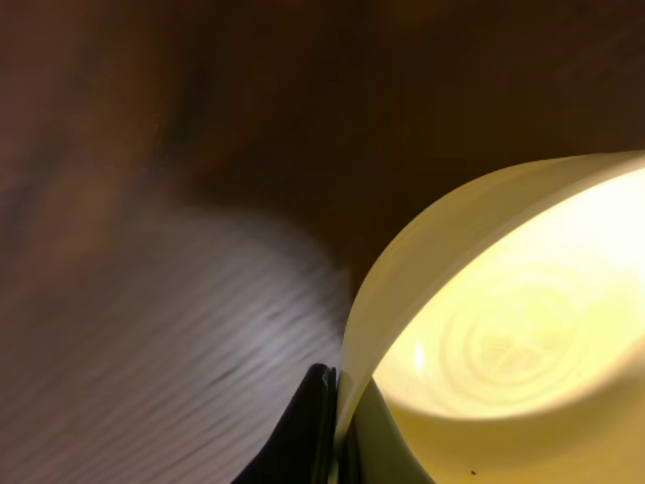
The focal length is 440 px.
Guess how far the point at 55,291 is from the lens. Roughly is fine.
0.13 m.

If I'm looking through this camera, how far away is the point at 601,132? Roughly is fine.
0.11 m.

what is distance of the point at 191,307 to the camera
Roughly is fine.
0.13 m.

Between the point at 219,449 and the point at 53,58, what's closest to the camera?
The point at 53,58.

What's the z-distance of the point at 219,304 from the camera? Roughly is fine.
0.13 m.

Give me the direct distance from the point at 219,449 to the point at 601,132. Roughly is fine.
0.15 m.

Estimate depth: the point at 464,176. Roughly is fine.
0.12 m.

